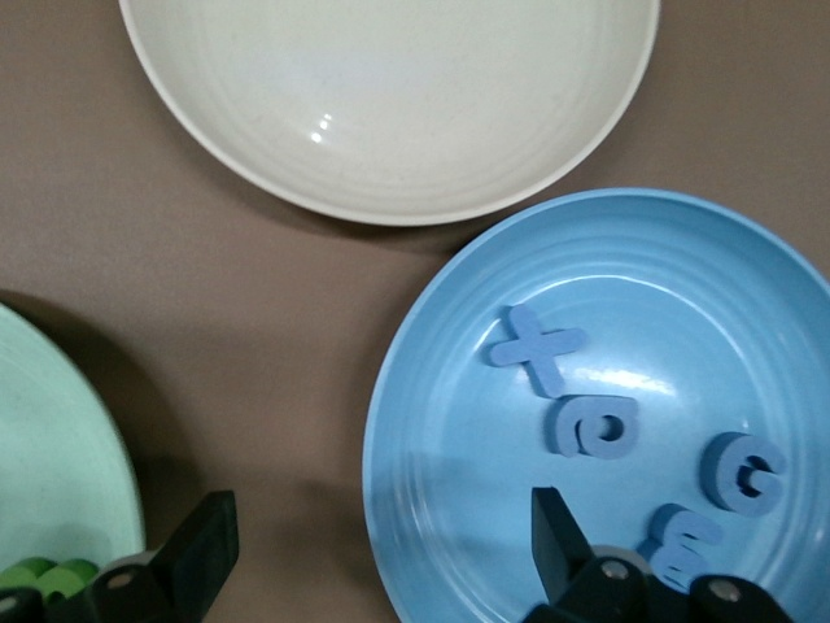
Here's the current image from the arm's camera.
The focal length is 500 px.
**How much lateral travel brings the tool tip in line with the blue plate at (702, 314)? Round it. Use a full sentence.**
To line the gripper up with the blue plate at (702, 314), it needs to move 5 in to the right.

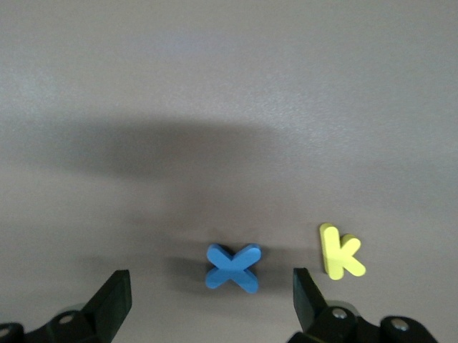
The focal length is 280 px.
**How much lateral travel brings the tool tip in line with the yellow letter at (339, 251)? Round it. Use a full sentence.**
To line the gripper up with the yellow letter at (339, 251), it needs to move 3 in to the right.

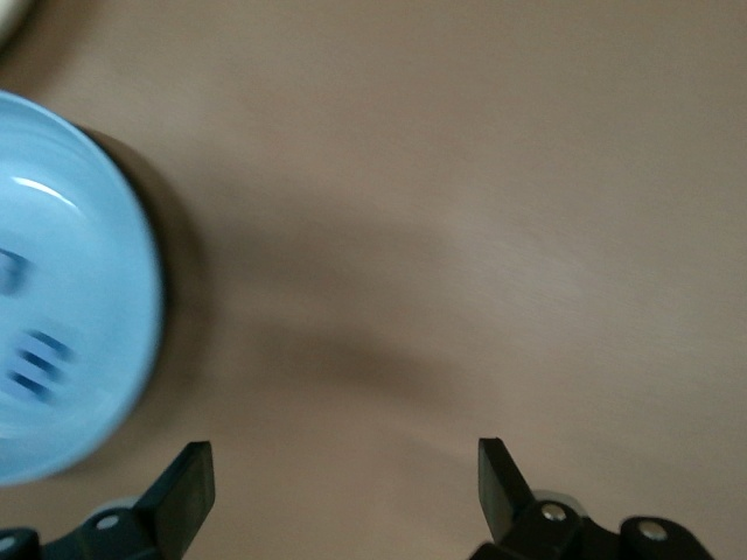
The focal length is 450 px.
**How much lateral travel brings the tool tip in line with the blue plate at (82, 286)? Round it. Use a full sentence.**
To line the gripper up with the blue plate at (82, 286), it needs to move 6 in to the left.

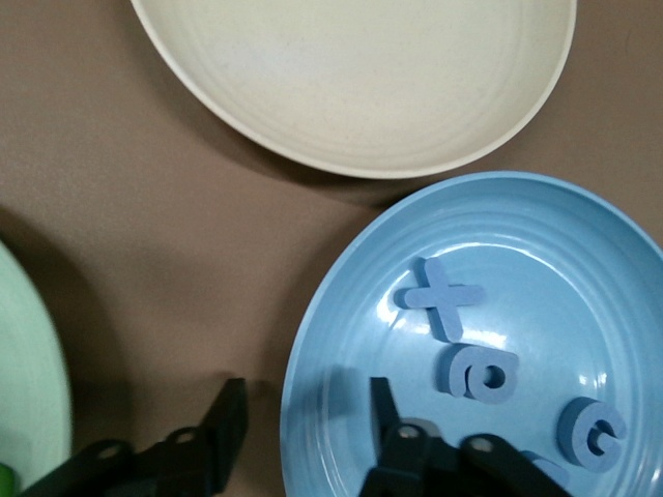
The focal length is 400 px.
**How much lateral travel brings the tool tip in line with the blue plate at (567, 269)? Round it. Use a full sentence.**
To line the gripper up with the blue plate at (567, 269), it needs to move 5 in to the right.

